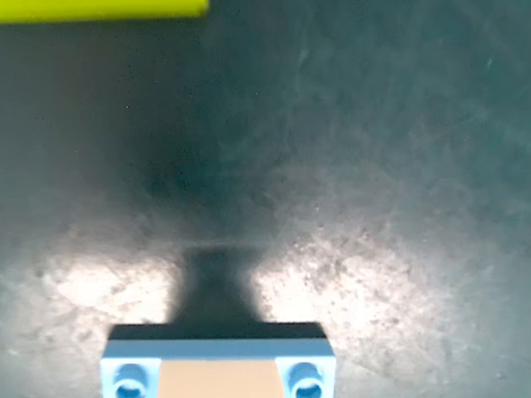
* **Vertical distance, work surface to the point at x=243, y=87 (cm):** 0.0
